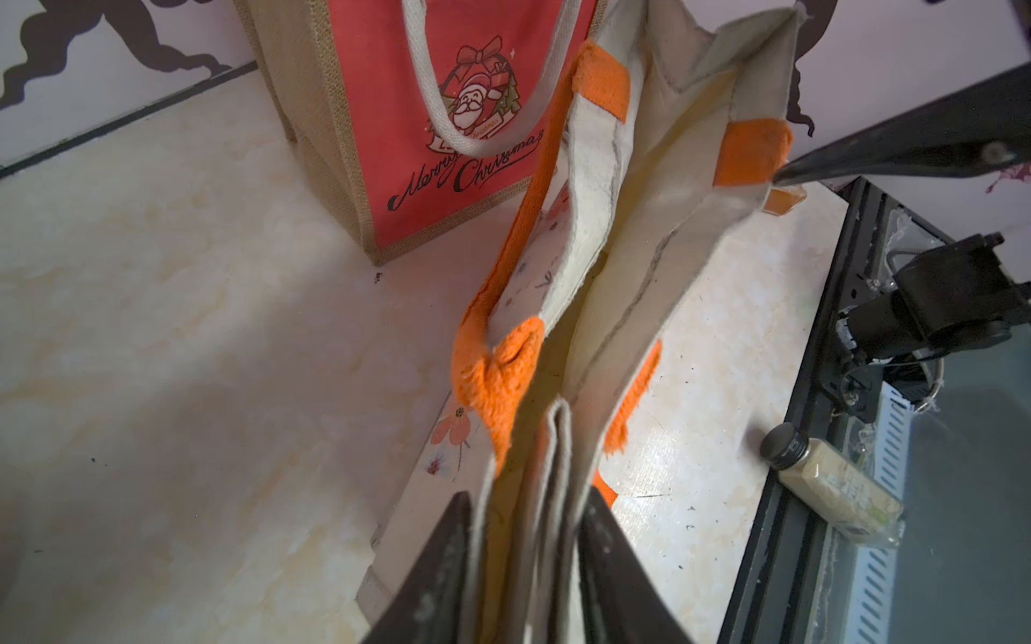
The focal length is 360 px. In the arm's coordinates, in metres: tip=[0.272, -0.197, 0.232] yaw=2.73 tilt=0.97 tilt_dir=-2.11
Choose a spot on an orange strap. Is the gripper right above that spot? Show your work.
Orange strap: pixel (492, 377)
Spot straight below the gripper: (519, 512)
Gap right in the picture: about -0.010 m
Gap up in the picture: about 0.028 m
Picture right, in the arm's axes = (cos(yaw), sin(yaw)) = (cos(2.73), sin(2.73)) = (-0.916, 0.400)
Picture up, in the arm's axes = (-sin(yaw), cos(yaw)) = (-0.400, -0.916)
Move = gap right * picture right + gap up * picture up = -0.010 * (-0.916, 0.400) + 0.028 * (-0.400, -0.916) = (-0.002, -0.030) m
Target = tip + move = (0.272, -0.197) + (-0.002, -0.030) = (0.270, -0.227) m
Length of the move = sqrt((-0.002)^2 + (-0.030)^2) = 0.030 m
Lined up (within 0.02 m)? 0.030 >= 0.02, so no
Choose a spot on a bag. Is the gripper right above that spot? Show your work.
Bag: pixel (395, 180)
Spot straight below the gripper: (519, 512)
Gap right in the picture: about -0.083 m
Gap up in the picture: about 0.238 m
Picture right, in the arm's axes = (cos(yaw), sin(yaw)) = (cos(2.73), sin(2.73)) = (-0.916, 0.400)
Picture up, in the arm's axes = (-sin(yaw), cos(yaw)) = (-0.400, -0.916)
Move = gap right * picture right + gap up * picture up = -0.083 * (-0.916, 0.400) + 0.238 * (-0.400, -0.916) = (-0.019, -0.251) m
Target = tip + move = (0.272, -0.197) + (-0.019, -0.251) = (0.253, -0.448) m
Length of the move = sqrt((-0.019)^2 + (-0.251)^2) = 0.252 m
Lined up (within 0.02 m)? 0.252 >= 0.02, so no
